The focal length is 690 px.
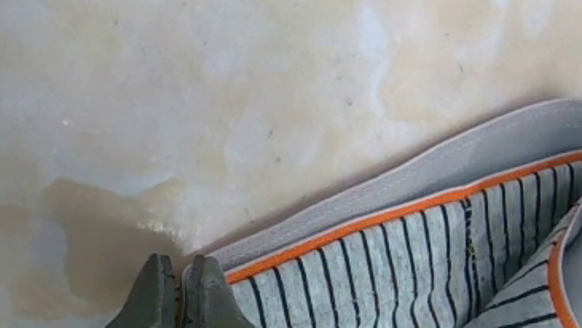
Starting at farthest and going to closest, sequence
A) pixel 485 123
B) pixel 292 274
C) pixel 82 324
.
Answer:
pixel 485 123
pixel 292 274
pixel 82 324

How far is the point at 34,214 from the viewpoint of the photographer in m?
0.134

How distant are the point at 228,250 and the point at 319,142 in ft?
0.114

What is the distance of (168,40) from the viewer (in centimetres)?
14.7

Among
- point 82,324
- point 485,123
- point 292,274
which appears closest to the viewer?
point 82,324

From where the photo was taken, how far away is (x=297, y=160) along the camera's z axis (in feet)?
0.550

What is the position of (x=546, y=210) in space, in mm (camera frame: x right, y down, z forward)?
(72, 14, 212)

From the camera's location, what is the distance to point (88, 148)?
5.48 inches

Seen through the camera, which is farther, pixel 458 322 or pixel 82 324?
pixel 458 322

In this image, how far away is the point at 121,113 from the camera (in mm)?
143

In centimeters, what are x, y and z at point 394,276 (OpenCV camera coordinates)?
(2.6, 3.0, 18.6)

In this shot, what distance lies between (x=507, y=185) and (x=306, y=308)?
0.229 ft

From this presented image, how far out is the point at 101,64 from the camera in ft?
0.457

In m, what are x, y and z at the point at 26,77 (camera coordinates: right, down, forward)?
(-0.052, -0.017, 0.131)

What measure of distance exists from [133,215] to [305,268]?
0.048 m

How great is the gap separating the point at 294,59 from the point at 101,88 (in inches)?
1.88

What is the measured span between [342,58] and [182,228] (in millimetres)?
57

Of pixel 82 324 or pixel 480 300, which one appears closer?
pixel 82 324

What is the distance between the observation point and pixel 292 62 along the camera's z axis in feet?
0.540

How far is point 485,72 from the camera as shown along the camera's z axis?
0.198 metres

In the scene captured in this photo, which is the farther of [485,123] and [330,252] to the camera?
[485,123]

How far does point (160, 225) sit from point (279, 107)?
40 mm

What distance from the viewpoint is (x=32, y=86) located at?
0.132 m
